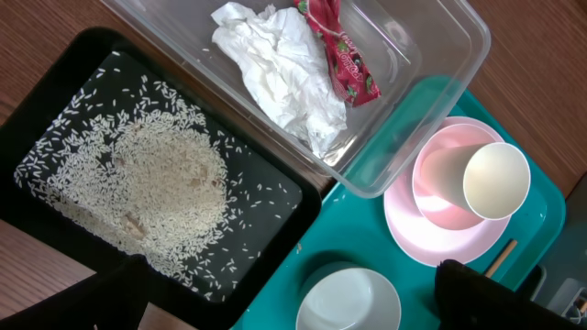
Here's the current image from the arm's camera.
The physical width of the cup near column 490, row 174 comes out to 70 mm.
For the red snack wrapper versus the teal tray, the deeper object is the teal tray.
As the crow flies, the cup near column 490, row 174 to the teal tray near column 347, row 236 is 168 mm.
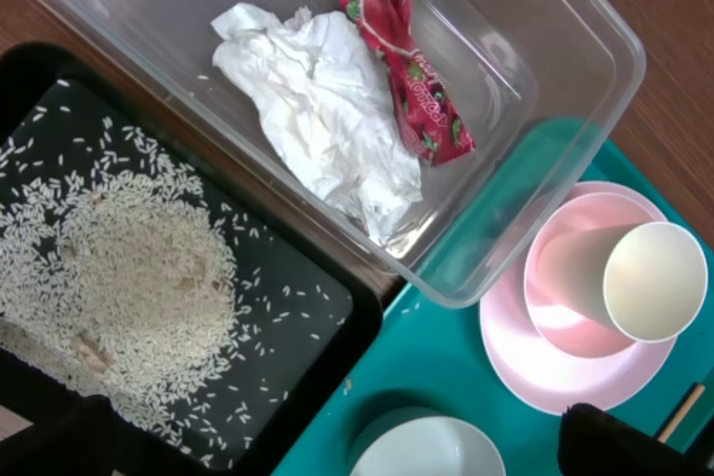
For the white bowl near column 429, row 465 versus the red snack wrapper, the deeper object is the white bowl.
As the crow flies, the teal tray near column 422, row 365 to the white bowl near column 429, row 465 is 81 mm.
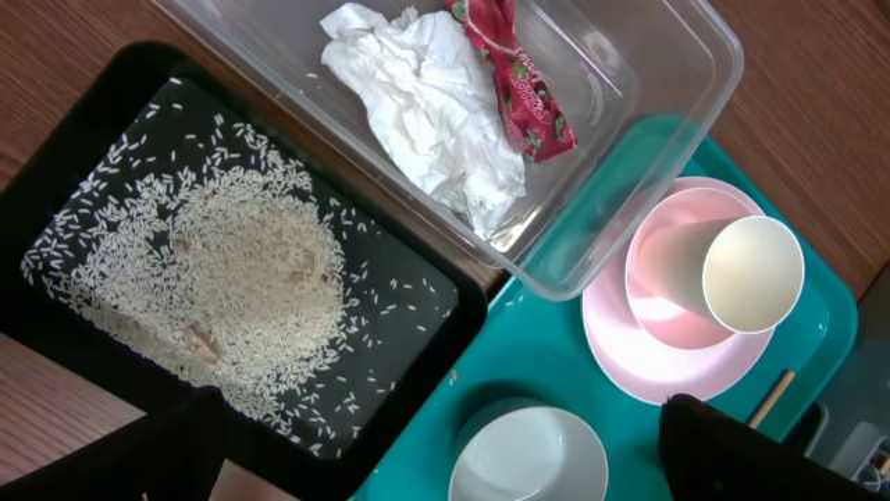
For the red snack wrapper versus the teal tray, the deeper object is the teal tray.
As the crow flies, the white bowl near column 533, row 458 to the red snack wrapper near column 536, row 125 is 260 mm.
